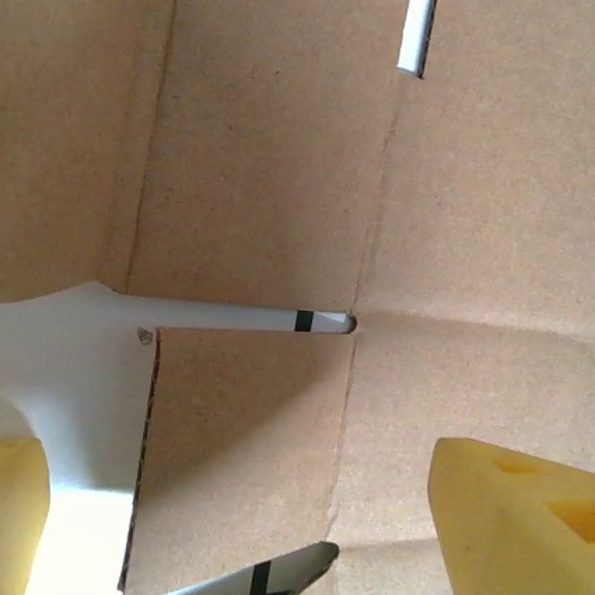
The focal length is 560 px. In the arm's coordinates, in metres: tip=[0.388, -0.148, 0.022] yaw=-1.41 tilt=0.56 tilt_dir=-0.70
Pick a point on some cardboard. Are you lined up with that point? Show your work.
Cardboard: pixel (186, 118)
Where the gripper would land: (210, 438)
Error right in the picture ≈ -0.004 m
Error up in the picture ≈ 0.058 m
Picture right, in the arm's axes = (cos(yaw), sin(yaw)) = (cos(-1.41), sin(-1.41)) = (0.160, -0.987)
Picture up, in the arm's axes = (-sin(yaw), cos(yaw)) = (0.987, 0.160)
Move = error right × picture right + error up × picture up = -0.004 × (0.160, -0.987) + 0.058 × (0.987, 0.160) = (0.057, 0.013) m
New position = tip + move = (0.388, -0.148) + (0.057, 0.013) = (0.445, -0.135) m
Length of the move = √(0.057² + 0.013²) = 0.058 m
Lined up (within 0.02 m)? 0.058 ≥ 0.02, so no
